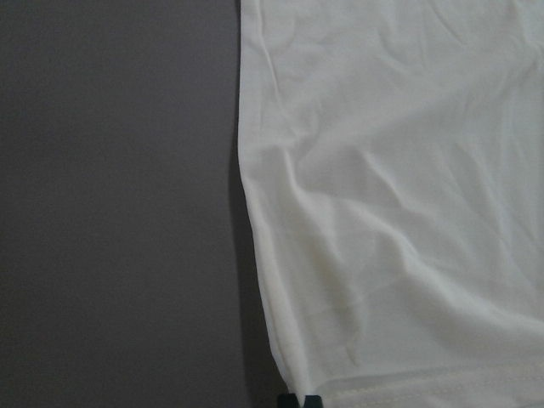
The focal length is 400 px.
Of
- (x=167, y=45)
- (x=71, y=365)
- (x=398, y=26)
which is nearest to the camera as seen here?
(x=71, y=365)

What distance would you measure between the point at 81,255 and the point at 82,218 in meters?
0.015

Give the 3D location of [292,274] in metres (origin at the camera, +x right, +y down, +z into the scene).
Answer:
(0.009, 0.031, 0.180)

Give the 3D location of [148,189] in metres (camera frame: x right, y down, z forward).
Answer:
(-0.055, -0.007, 0.175)

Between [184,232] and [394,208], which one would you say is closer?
[184,232]

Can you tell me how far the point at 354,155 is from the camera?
0.642 ft

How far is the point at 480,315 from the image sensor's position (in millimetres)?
193

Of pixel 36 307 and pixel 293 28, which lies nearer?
pixel 36 307

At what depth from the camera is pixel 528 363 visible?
0.635ft

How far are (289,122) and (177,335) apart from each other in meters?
0.110

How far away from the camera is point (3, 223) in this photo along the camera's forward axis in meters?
0.161

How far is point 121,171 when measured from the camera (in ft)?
0.570

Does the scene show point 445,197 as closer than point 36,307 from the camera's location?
No

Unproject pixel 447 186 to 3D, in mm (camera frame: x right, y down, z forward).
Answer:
(90, -10, 204)

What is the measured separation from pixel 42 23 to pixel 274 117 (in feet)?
0.373

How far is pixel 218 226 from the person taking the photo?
17.8cm

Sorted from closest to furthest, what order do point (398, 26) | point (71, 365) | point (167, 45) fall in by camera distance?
1. point (71, 365)
2. point (167, 45)
3. point (398, 26)

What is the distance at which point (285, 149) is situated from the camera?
0.621 ft

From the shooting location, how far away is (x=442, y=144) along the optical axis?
0.680ft

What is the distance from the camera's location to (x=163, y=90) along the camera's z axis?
184 mm

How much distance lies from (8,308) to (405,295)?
0.170m

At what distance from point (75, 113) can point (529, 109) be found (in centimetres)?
23.7

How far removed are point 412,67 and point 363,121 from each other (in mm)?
43
